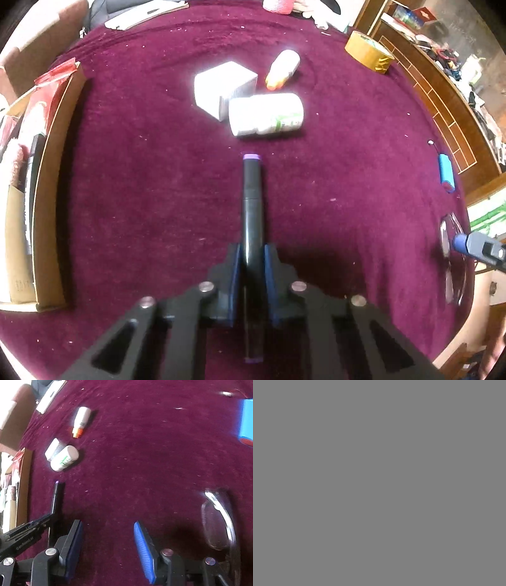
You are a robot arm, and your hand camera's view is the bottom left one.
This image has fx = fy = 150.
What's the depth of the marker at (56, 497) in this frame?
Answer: About 26.9 centimetres
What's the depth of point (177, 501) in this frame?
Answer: About 15.8 centimetres
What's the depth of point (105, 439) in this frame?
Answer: About 25.2 centimetres
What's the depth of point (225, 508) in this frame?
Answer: About 12.5 centimetres
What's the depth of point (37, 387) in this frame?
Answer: About 123.8 centimetres
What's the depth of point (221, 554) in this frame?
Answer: About 11.4 centimetres
